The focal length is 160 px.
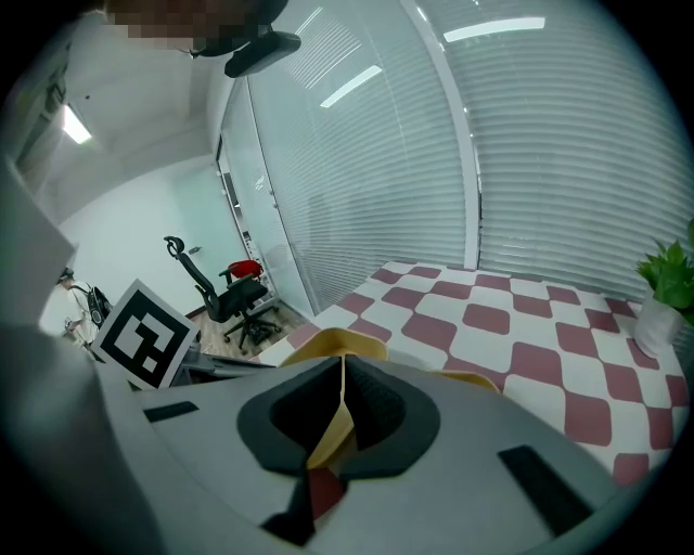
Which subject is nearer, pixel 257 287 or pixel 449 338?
pixel 449 338

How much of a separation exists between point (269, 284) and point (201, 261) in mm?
1273

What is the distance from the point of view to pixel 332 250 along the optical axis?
0.821m

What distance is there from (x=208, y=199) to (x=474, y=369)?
315.7cm

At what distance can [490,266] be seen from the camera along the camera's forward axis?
0.363 m

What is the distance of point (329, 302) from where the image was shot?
110.0cm

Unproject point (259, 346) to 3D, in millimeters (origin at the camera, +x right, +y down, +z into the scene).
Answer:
(-774, 660, 1301)

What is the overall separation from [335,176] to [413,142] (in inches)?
13.05

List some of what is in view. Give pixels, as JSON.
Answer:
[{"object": "potted plant", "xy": [668, 276]}]

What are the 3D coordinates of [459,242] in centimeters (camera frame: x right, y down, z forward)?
(31.7, -8.6, 40.2)

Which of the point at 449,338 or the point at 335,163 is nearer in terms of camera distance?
the point at 449,338

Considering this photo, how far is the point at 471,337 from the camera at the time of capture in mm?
210

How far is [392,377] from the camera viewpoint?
0.241 ft

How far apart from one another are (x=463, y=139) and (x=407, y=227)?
0.295 meters

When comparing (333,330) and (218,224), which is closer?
(333,330)

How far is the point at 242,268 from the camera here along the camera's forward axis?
1.697m

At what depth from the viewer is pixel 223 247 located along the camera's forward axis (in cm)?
223.5

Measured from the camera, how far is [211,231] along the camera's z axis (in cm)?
207.5
